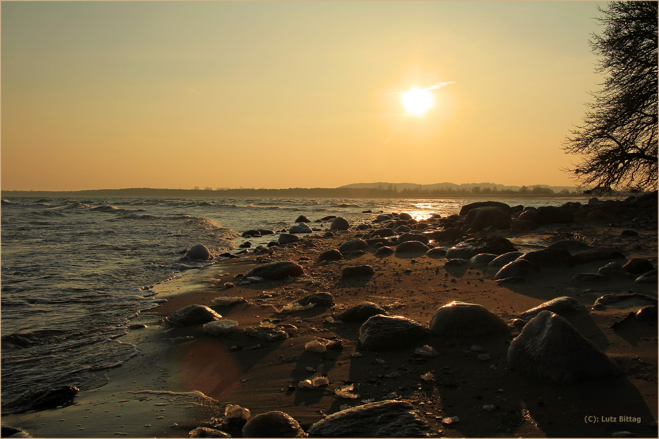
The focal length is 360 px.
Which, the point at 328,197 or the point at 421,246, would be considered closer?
the point at 421,246

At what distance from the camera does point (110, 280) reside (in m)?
6.42

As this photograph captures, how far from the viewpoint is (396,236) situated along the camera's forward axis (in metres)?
10.2

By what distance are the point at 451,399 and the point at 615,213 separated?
10.7 m

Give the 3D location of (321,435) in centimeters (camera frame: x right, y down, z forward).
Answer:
(-4, 121, 203)

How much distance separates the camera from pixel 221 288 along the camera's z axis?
5.91 meters

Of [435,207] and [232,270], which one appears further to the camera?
[435,207]

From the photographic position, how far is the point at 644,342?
8.54ft

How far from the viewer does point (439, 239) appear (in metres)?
9.67

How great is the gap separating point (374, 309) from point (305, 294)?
1604 mm

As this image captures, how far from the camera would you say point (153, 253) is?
9.38 m

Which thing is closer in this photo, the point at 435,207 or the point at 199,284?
the point at 199,284

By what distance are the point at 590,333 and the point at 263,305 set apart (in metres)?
3.53

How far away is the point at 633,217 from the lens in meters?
9.42

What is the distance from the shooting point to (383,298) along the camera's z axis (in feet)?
15.7

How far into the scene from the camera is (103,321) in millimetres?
4383

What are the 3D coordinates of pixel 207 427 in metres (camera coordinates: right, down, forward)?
(-0.76, 1.29, 2.25)

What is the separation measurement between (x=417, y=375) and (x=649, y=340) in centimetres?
169

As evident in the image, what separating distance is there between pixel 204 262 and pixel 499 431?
7.56m

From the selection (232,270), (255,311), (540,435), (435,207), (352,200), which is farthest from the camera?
(352,200)

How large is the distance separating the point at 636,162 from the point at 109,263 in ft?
46.2

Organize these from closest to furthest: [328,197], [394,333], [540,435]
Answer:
[540,435] → [394,333] → [328,197]

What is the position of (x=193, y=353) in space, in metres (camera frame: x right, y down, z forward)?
(-1.28, 1.26, 3.41)
